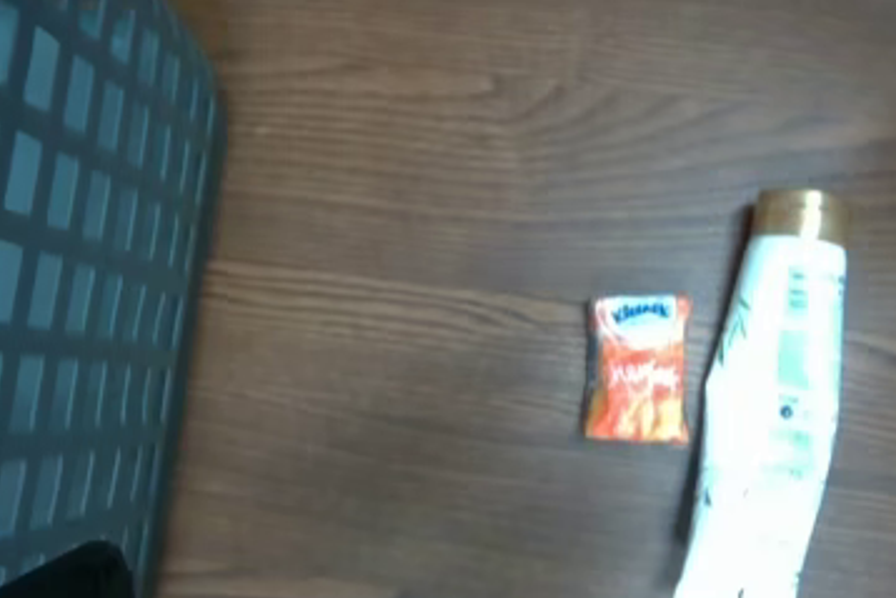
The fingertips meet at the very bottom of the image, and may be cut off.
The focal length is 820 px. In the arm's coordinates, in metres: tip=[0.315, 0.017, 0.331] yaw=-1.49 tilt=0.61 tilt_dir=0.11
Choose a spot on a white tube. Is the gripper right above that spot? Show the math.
White tube: pixel (779, 361)
Where the gripper would land: (562, 463)
Gap right in the image ≈ 0.106 m
Gap up in the image ≈ 0.051 m
Image right, in the arm's axes = (cos(yaw), sin(yaw)) = (cos(-1.49), sin(-1.49)) = (0.081, -0.997)
Image up, in the arm's axes = (-sin(yaw), cos(yaw)) = (0.997, 0.081)
Move = gap right · image right + gap up · image up = 0.106 · (0.081, -0.997) + 0.051 · (0.997, 0.081) = (0.059, -0.102) m
New position = tip + move = (0.315, 0.017) + (0.059, -0.102) = (0.374, -0.085) m
Length of the move = √(0.059² + (-0.102)²) = 0.118 m
Lined up (within 0.02 m)? 0.118 ≥ 0.02, so no
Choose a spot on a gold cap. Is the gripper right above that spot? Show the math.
Gold cap: pixel (807, 213)
Where the gripper would land: (562, 463)
Gap right in the image ≈ 0.122 m
Gap up in the image ≈ 0.125 m
Image right, in the arm's axes = (cos(yaw), sin(yaw)) = (cos(-1.49), sin(-1.49)) = (0.081, -0.997)
Image up, in the arm's axes = (-sin(yaw), cos(yaw)) = (0.997, 0.081)
Move = gap right · image right + gap up · image up = 0.122 · (0.081, -0.997) + 0.125 · (0.997, 0.081) = (0.135, -0.112) m
New position = tip + move = (0.315, 0.017) + (0.135, -0.112) = (0.450, -0.095) m
Length of the move = √(0.135² + (-0.112)²) = 0.175 m
Lined up (within 0.02 m)? 0.175 ≥ 0.02, so no
